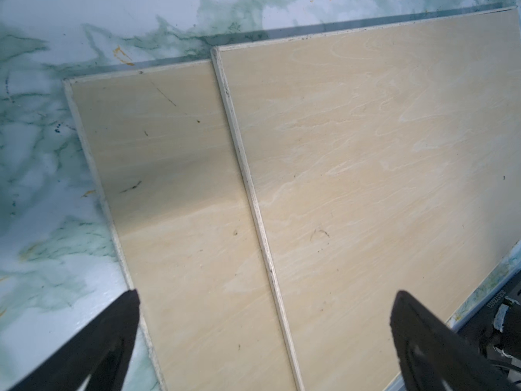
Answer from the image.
- Left of the end effector or right of it, where's the plywood board at <150, 116>?
- left
- Please report the distance between the lens and the plywood board at <150, 116>. I need it in millimeters. No need to be exact.
- 153 mm
- In the wrist cam, what up/down offset separates the end effector's pointing axis from the plywood board at <150, 116> (millimeters)? No need to be exact.
- 39 mm up
